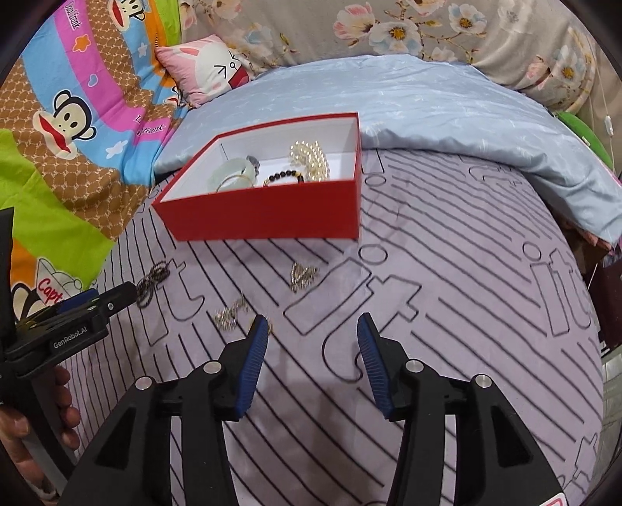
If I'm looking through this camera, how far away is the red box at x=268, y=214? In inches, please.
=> Roughly 8.5 inches.
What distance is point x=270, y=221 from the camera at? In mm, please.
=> It's about 225 millimetres away.
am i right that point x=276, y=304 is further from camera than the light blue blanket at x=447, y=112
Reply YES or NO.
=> NO
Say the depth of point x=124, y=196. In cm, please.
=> Estimated at 40.7 centimetres.
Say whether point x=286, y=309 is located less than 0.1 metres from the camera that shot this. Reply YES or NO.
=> NO
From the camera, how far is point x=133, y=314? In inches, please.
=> It's 8.6 inches away.
